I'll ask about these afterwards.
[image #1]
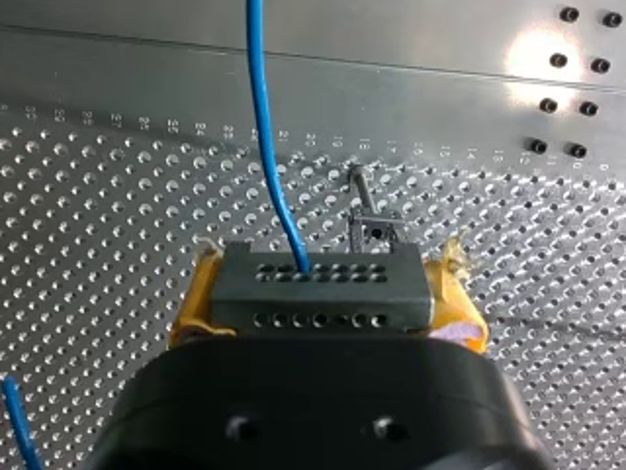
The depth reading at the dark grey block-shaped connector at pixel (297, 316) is 11 centimetres.
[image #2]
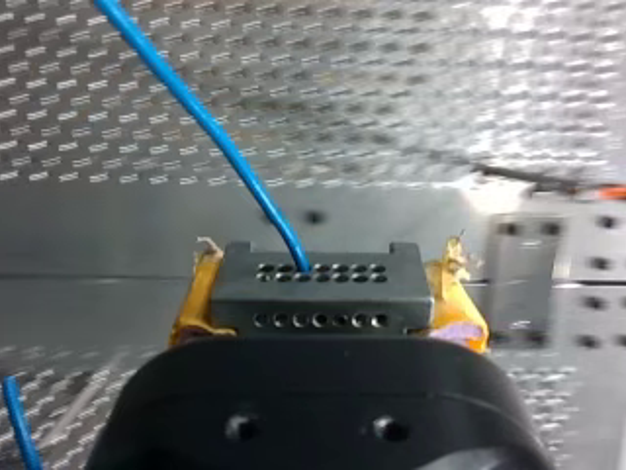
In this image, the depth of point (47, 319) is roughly 42 centimetres.
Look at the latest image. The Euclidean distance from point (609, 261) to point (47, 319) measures 41 centimetres.
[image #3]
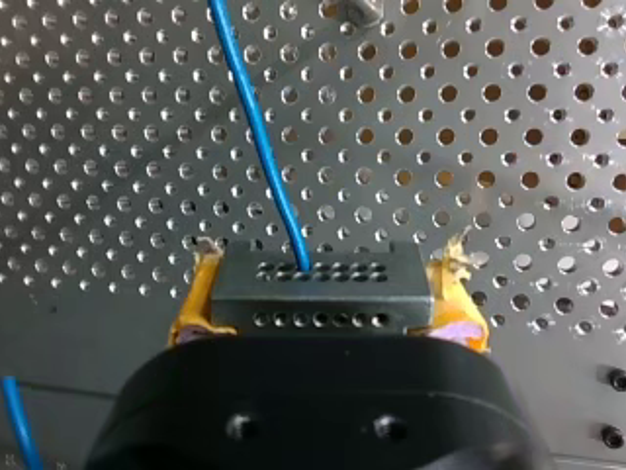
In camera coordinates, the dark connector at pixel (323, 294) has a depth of 11 centimetres.
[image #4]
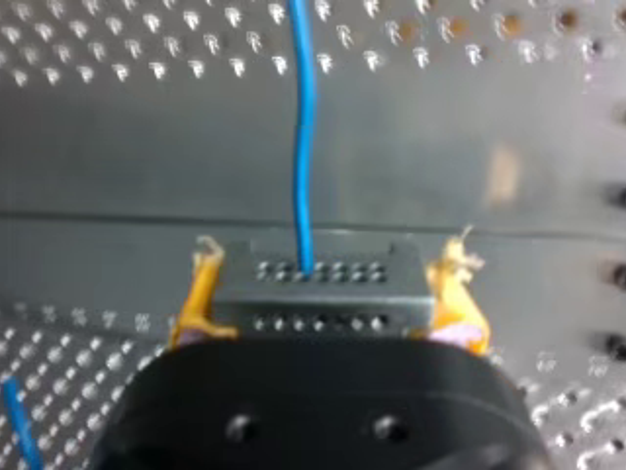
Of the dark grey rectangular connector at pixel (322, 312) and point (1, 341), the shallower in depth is the dark grey rectangular connector at pixel (322, 312).
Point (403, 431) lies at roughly 7 centimetres from the camera.
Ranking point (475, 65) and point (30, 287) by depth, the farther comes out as point (30, 287).
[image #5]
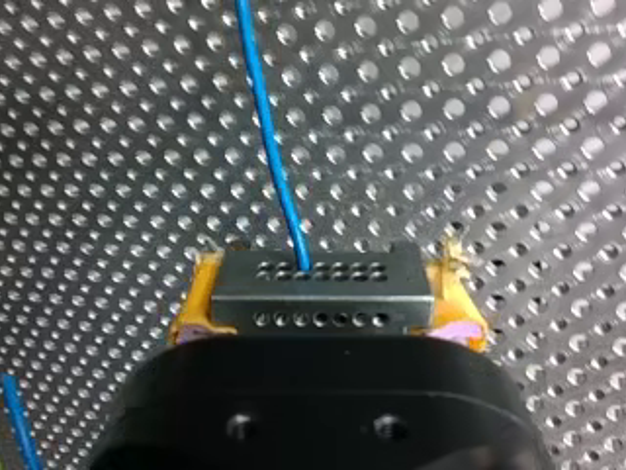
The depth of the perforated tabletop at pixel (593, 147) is 26 centimetres.
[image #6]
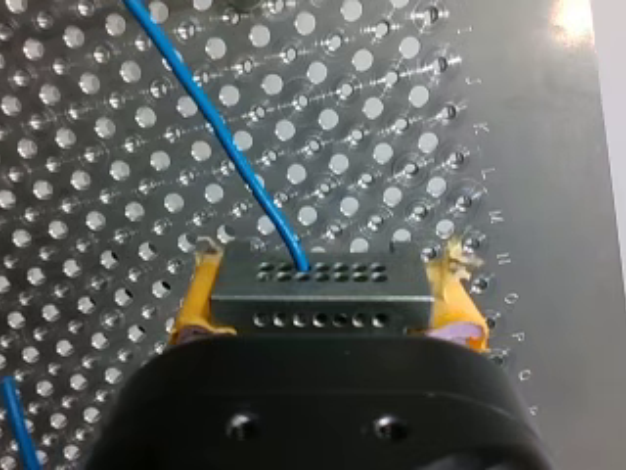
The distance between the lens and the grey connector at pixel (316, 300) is 12 centimetres.
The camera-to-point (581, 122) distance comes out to 25 centimetres.
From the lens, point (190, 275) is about 29 centimetres away.
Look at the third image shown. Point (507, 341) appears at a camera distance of 30 centimetres.
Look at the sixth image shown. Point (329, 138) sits 26 centimetres from the camera.
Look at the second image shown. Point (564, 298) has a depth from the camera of 43 centimetres.
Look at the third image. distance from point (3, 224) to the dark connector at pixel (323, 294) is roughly 32 centimetres
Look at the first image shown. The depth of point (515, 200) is 45 centimetres.
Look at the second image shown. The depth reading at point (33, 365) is 42 centimetres.
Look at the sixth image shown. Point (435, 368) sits 8 centimetres from the camera.
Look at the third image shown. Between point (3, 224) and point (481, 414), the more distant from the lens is point (3, 224).
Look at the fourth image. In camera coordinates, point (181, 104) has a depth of 27 centimetres.
